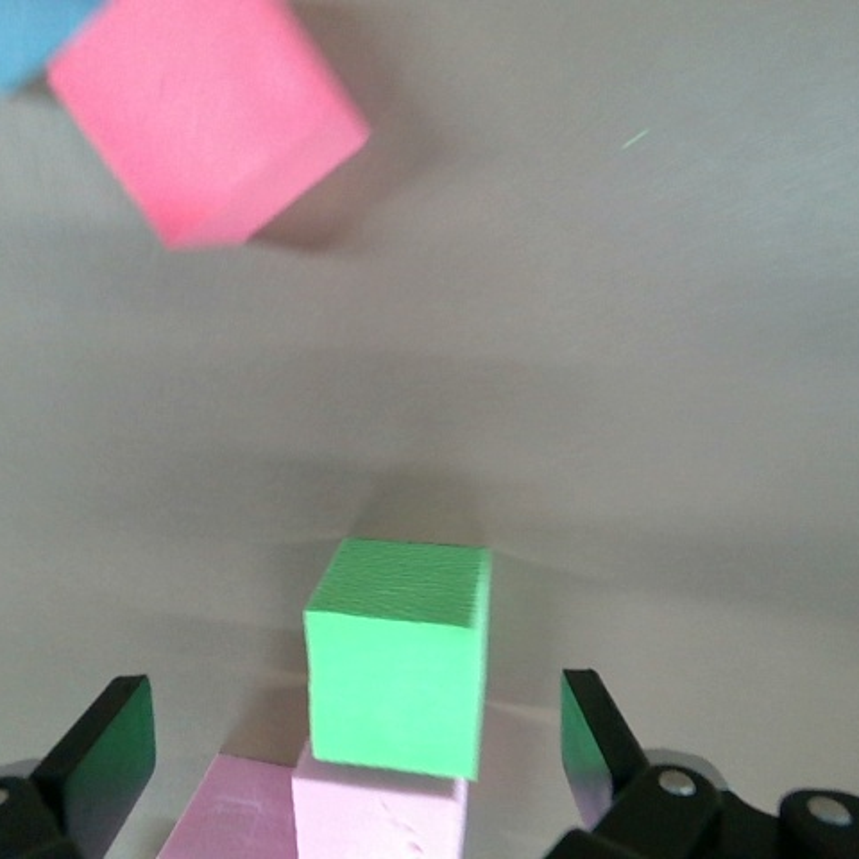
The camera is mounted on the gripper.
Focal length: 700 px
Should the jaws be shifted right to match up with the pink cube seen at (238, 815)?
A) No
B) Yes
A
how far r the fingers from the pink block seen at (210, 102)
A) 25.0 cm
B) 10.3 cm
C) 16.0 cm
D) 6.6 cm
C
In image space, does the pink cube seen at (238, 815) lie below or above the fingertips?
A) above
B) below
B
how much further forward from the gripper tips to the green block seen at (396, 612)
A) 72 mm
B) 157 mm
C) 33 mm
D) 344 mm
A
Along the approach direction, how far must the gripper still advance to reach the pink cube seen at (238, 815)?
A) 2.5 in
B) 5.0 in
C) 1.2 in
B
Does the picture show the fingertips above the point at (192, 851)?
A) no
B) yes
B
